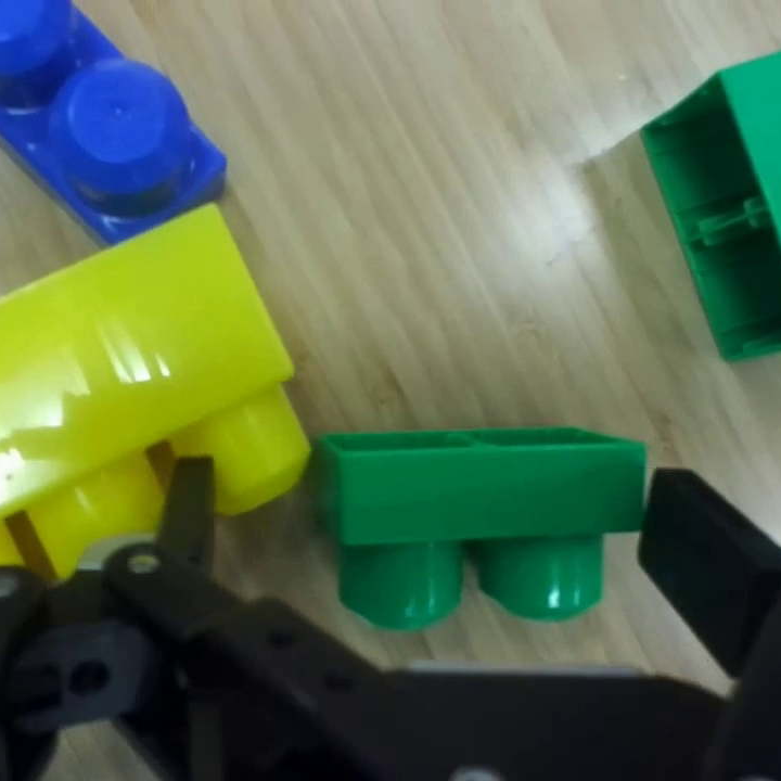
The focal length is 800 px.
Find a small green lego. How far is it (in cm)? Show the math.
Location: (481, 489)
Edges: (330, 533), (640, 524)
Span in the image = √((640 - 330)² + (533 - 524)²) = 310 px
Real span ≈ 6.3 cm
Distance from the camera = focal length × real span / span in the image = 800 × 6.3 / 310 = 16.3 cm
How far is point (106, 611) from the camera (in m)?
0.11
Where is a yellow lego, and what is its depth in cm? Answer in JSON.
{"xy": [31, 401], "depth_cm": 15.0}
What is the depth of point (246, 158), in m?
0.19
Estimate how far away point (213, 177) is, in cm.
17.1
